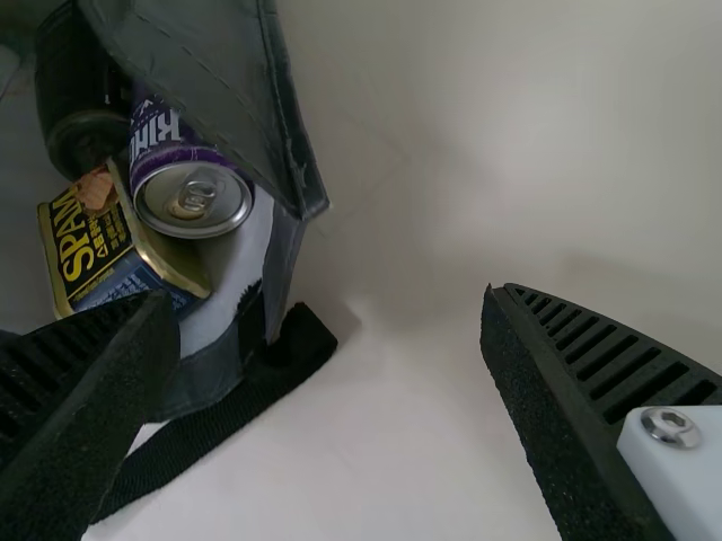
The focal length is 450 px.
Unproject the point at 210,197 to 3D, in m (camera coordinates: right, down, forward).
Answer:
(-0.073, -0.035, 0.214)

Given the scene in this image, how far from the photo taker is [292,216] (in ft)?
0.412

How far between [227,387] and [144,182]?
0.099 m

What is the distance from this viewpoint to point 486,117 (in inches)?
7.77

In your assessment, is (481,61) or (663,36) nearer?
(663,36)

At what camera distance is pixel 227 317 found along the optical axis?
0.712 ft

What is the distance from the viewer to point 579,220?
0.542 ft

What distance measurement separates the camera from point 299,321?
188 mm

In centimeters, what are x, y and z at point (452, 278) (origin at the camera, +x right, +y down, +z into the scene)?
(3.7, 0.4, 17.9)

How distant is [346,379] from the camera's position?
0.600ft

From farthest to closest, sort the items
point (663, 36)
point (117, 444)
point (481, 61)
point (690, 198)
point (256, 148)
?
point (481, 61), point (663, 36), point (690, 198), point (256, 148), point (117, 444)

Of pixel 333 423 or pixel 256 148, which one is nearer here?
pixel 256 148

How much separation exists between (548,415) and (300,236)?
0.081 m

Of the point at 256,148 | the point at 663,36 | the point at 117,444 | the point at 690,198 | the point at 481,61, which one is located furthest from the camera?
the point at 481,61

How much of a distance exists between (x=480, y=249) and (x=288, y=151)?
87mm

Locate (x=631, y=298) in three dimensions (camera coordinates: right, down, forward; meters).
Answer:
(0.091, 0.010, 0.149)

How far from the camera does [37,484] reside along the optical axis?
61mm

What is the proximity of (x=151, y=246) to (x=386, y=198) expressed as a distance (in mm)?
109

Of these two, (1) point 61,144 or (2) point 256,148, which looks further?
(1) point 61,144

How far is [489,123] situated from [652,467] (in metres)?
0.167

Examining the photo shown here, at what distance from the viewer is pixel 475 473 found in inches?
5.93

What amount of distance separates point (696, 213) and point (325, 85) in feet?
0.619

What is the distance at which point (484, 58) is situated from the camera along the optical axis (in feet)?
0.687
